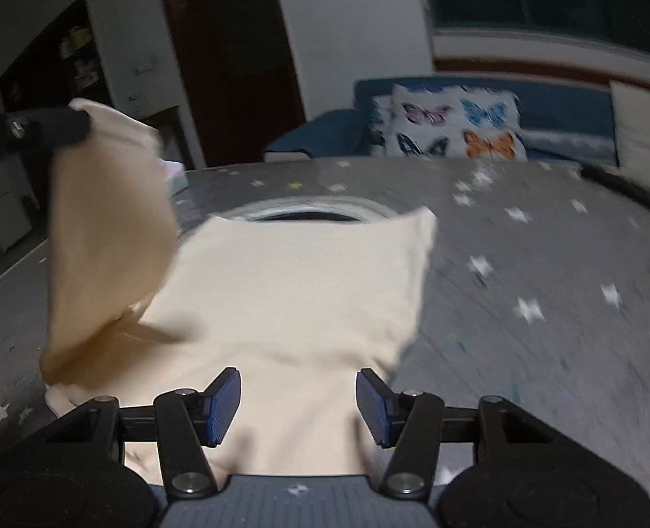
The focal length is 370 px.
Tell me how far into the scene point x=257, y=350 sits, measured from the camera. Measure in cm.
25.4

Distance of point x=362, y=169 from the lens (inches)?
22.5

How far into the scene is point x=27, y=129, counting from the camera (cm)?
9.0

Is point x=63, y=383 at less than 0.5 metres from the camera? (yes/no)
Yes

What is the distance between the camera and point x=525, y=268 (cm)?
28.9

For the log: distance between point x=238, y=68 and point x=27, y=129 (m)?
2.546

